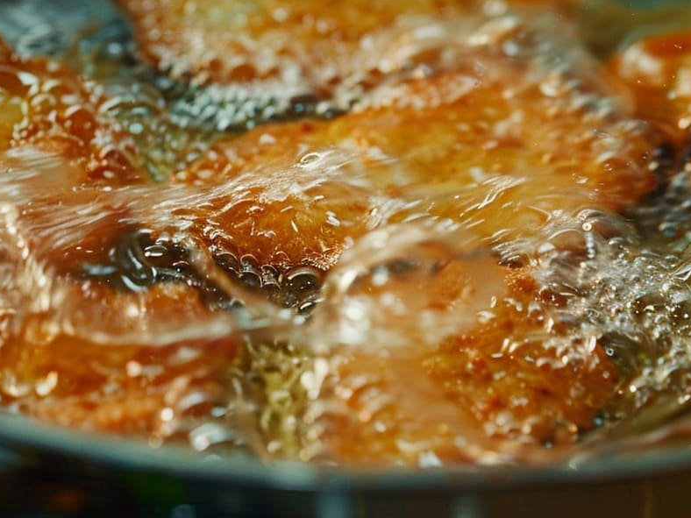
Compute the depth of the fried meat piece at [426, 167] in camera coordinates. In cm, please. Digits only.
43.0
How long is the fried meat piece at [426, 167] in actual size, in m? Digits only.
0.110
